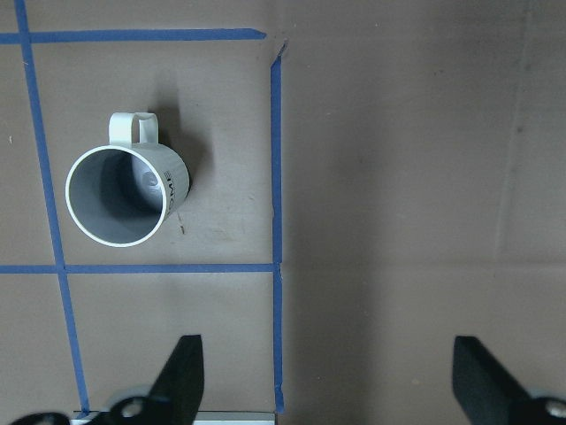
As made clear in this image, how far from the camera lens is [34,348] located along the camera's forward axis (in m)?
0.47

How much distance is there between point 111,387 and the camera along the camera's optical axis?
1.593 ft

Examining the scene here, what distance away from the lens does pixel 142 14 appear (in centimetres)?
38.1

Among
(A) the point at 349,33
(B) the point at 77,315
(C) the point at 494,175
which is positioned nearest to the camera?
(A) the point at 349,33

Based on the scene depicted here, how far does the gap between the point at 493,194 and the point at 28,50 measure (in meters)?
0.48

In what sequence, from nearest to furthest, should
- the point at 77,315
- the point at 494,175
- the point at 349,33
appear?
the point at 349,33, the point at 494,175, the point at 77,315

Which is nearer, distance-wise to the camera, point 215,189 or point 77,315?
point 215,189

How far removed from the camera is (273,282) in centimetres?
45.1

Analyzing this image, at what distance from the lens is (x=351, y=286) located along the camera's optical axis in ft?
1.48

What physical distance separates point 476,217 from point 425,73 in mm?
158

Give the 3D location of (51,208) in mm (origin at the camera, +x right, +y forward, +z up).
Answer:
(-248, 431, 3)

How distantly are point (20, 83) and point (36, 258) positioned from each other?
0.18 m

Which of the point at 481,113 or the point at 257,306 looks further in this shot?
the point at 257,306

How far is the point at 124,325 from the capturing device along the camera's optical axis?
464 millimetres

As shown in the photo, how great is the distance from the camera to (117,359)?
18.73 inches

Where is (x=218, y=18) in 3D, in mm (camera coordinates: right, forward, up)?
(-64, 382, 181)

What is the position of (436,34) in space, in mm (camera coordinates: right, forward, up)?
(141, 386, 168)

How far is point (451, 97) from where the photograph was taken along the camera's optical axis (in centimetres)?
40.1

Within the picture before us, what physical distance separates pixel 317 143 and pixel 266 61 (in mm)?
93

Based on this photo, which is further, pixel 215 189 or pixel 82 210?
pixel 215 189

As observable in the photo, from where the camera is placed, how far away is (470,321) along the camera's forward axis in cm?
46.4

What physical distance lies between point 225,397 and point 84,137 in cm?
33.3

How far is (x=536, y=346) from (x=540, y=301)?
0.06 meters
